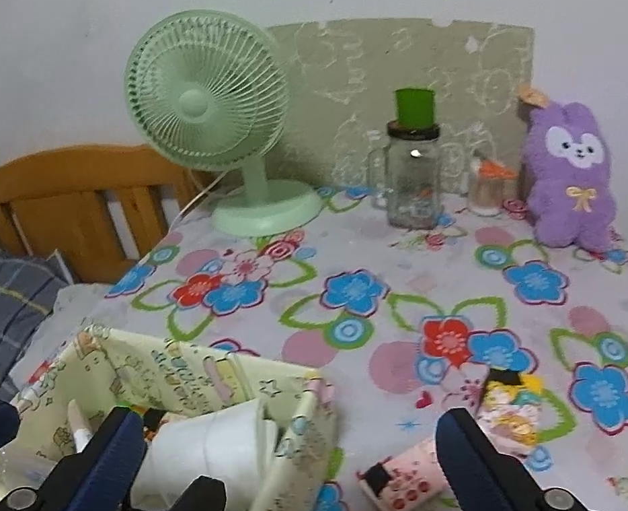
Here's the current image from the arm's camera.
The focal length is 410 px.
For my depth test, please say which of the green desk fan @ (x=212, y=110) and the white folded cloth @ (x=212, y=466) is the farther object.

I think the green desk fan.

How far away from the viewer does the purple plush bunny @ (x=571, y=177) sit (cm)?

Around 46.8 centimeters.

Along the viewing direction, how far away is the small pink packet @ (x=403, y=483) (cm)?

It's about 24.8 centimeters away.

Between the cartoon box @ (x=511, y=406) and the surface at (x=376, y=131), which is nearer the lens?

The cartoon box @ (x=511, y=406), it seems.

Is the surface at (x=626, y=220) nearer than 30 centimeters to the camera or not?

No.

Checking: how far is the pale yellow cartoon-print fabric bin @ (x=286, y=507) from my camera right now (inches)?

That's 7.2 inches.

